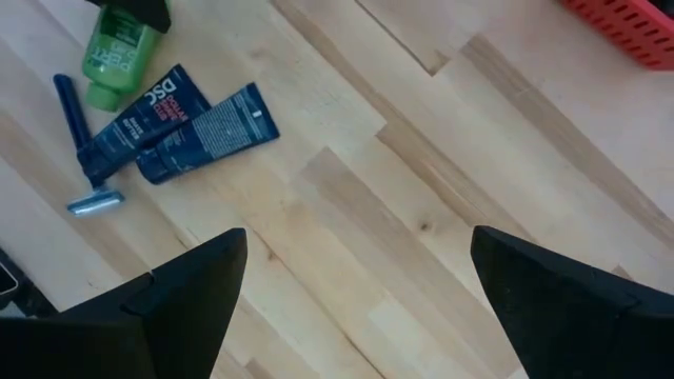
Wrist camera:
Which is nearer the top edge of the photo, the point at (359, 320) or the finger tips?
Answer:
The finger tips.
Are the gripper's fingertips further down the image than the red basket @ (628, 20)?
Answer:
Yes.
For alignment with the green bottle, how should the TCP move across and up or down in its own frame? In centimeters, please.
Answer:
16.8 centimeters left, 7.0 centimeters up.
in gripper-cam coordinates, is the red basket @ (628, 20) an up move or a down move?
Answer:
Up.
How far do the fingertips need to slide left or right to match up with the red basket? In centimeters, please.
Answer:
15.4 centimeters right.
